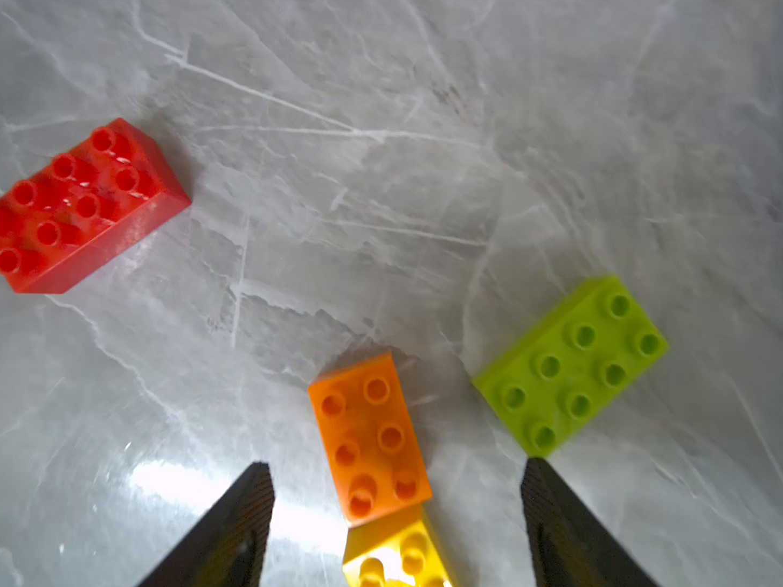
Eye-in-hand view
From the camera's view, which way, left or right, would the lime green brick at (558, 377) need to slide to meet the gripper?
Answer:
Left.
Placing cropped thumbnails of the yellow brick at (396, 568) and the lime green brick at (558, 377) side by side in their original left-to-right order, which would be at the right end, the yellow brick at (396, 568) or the lime green brick at (558, 377)?
Answer:
The lime green brick.
If the picture were mirrored top-to-bottom, would the yellow brick at (396, 568) then sit nearer the top edge than the lime green brick at (558, 377)?
Answer:
Yes.
